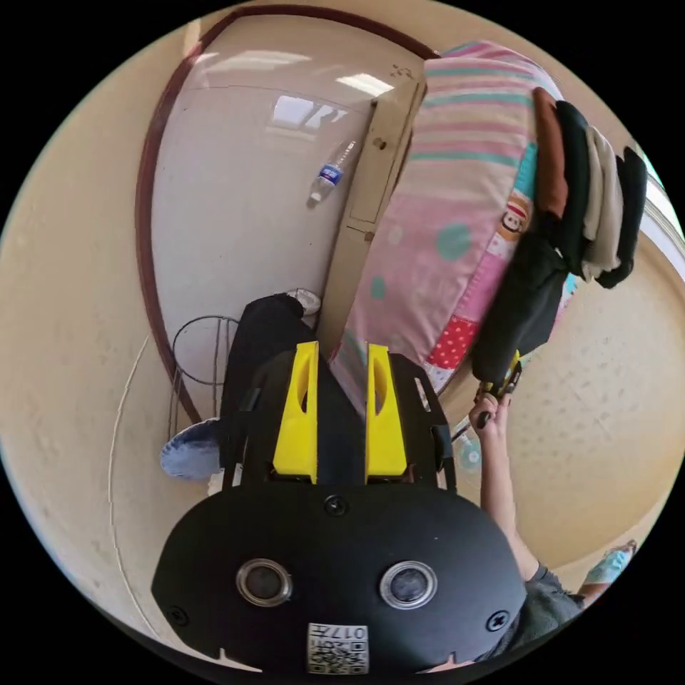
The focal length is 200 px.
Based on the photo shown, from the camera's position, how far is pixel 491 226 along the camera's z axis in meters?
0.201
